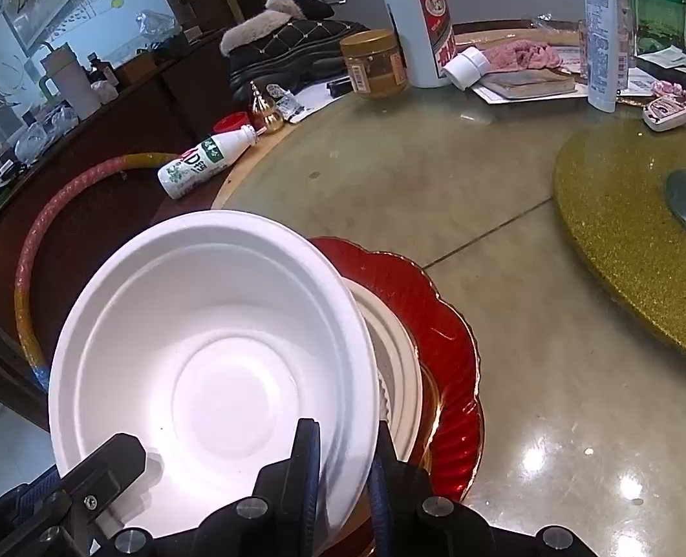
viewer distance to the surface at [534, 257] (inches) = 11
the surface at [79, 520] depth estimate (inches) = 3
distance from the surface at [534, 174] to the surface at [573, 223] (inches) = 4
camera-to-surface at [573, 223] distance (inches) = 10
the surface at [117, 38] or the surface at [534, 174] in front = surface at [534, 174]
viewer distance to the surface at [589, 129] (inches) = 13
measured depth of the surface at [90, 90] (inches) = 37
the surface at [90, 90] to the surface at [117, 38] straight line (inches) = 11
